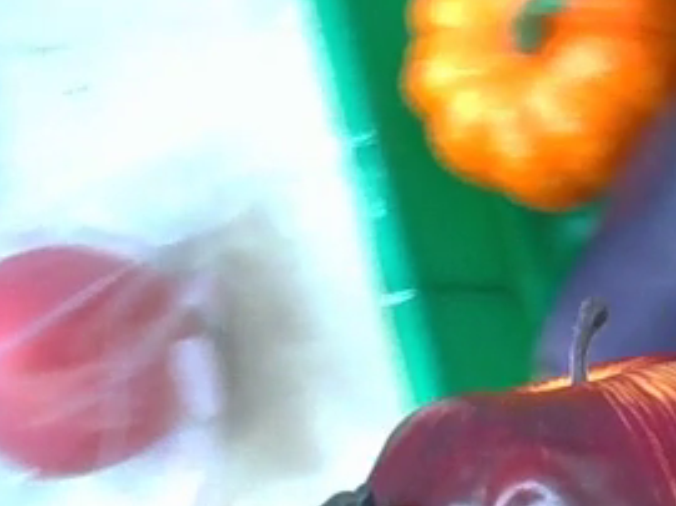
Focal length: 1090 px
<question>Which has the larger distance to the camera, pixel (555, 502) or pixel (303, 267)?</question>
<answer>Pixel (303, 267) sits farther back.</answer>
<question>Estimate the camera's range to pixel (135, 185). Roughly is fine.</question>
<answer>Somewhere near 18 in.</answer>
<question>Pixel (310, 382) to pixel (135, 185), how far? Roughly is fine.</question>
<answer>Somewhere around 4 in.</answer>
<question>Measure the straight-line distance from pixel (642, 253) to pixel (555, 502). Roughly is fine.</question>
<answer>Looks like 6 in.</answer>
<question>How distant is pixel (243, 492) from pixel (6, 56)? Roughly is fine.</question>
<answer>8 in</answer>
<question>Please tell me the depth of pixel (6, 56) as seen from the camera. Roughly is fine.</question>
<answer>Maybe 19 in.</answer>
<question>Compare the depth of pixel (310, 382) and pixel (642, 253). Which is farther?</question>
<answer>Farther: pixel (310, 382)</answer>
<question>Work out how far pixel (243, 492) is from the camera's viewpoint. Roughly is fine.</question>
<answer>That's 16 in.</answer>
